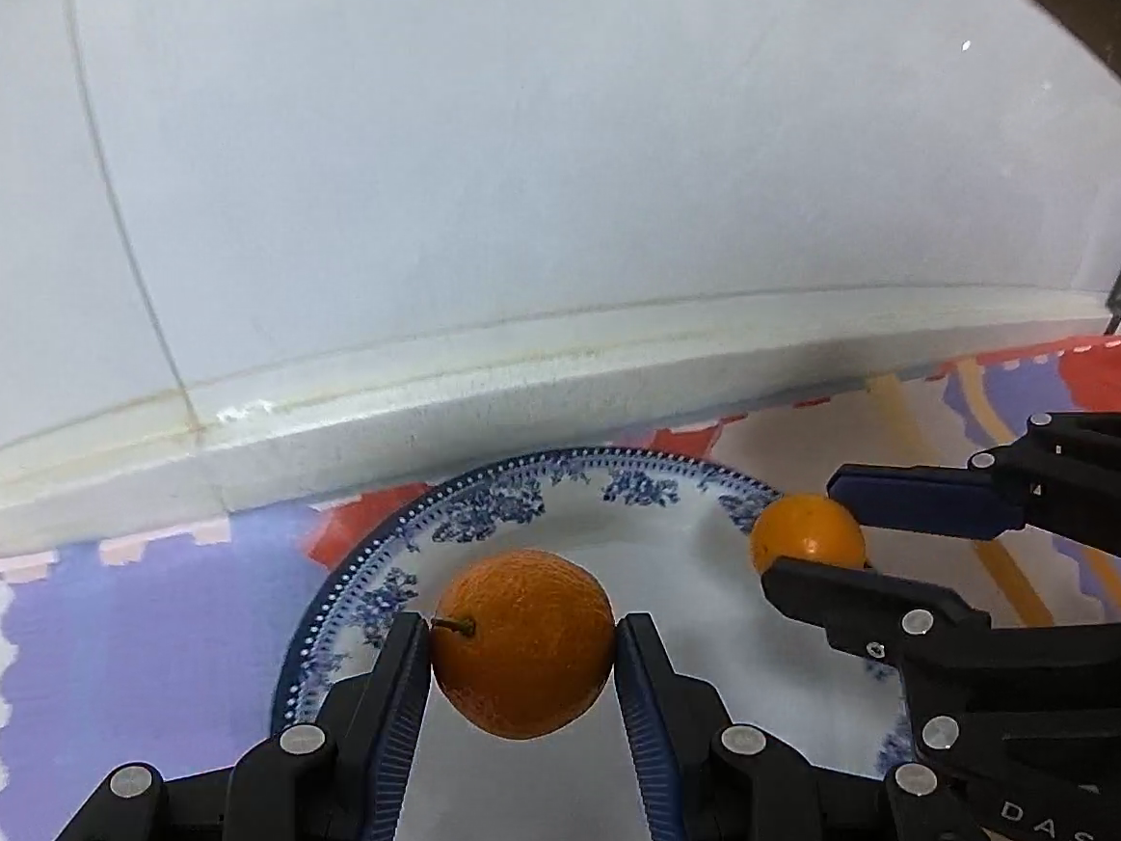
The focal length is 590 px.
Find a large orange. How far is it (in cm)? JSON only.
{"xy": [525, 622], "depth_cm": 11.0}
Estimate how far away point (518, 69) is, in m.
0.15
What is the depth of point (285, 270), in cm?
17.5
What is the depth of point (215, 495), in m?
0.21
